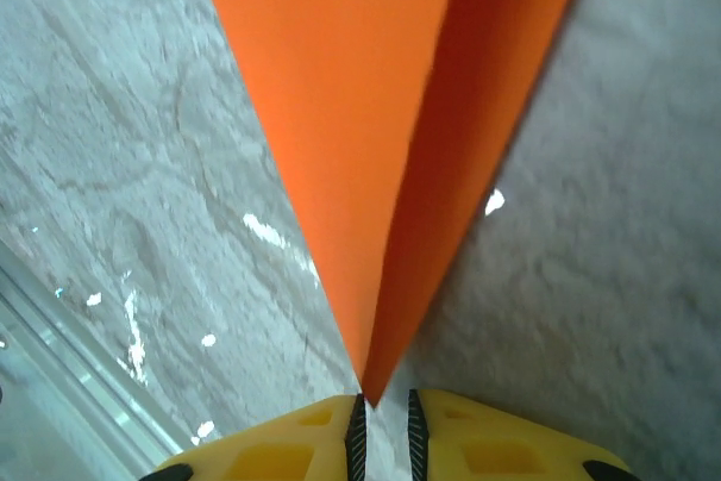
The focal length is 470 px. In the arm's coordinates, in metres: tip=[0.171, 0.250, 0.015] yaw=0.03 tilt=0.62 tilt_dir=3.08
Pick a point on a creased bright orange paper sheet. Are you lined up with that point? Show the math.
Creased bright orange paper sheet: pixel (389, 64)
Where the gripper would land if lowered vertically: (402, 397)
Error right in the picture ~ 0.001 m
Error up in the picture ~ 0.066 m
Picture right, in the arm's axes = (cos(yaw), sin(yaw)) = (cos(0.03), sin(0.03)) = (1.000, 0.030)
Picture up, in the arm's axes = (-sin(yaw), cos(yaw)) = (-0.030, 1.000)
Move = error right * picture right + error up * picture up = 0.001 * (1.000, 0.030) + 0.066 * (-0.030, 1.000) = (-0.001, 0.066) m
Target = tip + move = (0.171, 0.250) + (-0.001, 0.066) = (0.170, 0.316) m
Length of the move = sqrt((-0.001)**2 + 0.066**2) = 0.066 m
Lined up (within 0.02 m)? 0.066 >= 0.02, so no
